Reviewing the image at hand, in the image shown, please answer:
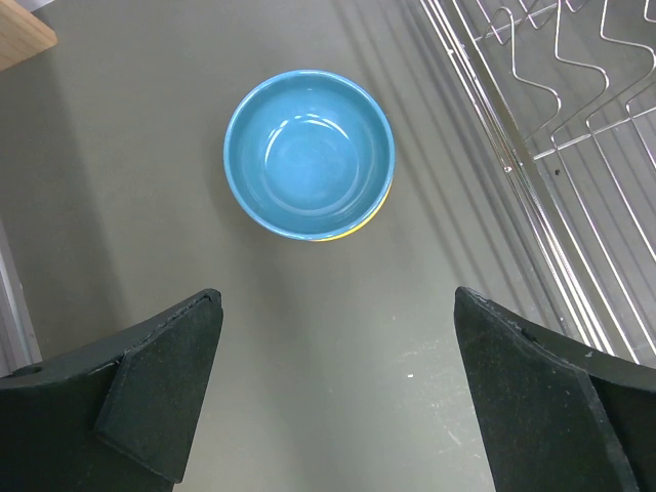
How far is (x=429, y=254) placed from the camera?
339 millimetres

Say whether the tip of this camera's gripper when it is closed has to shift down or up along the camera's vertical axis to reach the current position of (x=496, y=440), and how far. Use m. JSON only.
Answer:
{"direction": "down", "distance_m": 0.034}

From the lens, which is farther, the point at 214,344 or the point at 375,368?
the point at 375,368

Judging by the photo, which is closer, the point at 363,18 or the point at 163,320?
the point at 163,320

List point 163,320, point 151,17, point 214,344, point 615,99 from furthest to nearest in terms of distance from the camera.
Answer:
point 151,17 → point 615,99 → point 214,344 → point 163,320

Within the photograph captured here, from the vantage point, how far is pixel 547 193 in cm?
33.1

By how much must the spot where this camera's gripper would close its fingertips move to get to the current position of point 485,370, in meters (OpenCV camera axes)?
(0.044, 0.017, -0.033)

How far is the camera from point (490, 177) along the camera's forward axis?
1.108ft

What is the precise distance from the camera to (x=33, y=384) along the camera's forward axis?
0.061 m

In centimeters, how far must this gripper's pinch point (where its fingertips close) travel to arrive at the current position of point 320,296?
20.0

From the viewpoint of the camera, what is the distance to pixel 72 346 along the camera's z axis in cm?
37.3

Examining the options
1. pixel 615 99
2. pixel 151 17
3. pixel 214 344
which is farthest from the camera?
pixel 151 17

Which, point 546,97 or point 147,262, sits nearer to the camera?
point 546,97

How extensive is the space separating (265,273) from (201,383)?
228mm

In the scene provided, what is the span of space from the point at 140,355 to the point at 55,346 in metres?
0.367

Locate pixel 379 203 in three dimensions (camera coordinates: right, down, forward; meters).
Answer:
(0.032, -0.030, 0.276)

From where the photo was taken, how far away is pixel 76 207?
0.384 meters

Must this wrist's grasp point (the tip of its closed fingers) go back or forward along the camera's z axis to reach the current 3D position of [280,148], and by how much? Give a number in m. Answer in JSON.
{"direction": "forward", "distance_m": 0.161}

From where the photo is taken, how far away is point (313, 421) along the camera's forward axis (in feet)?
1.110

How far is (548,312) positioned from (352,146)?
20.7 cm

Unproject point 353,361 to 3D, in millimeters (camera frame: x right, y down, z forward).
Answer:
(17, 97, 339)

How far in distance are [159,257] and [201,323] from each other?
0.268m

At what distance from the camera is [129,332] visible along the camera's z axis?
10.1 centimetres

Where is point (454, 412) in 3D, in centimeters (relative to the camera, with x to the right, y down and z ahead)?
(9.9, 13.5, 32.5)

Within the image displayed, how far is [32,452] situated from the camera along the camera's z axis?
0.061m

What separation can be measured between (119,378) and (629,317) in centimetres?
36.4
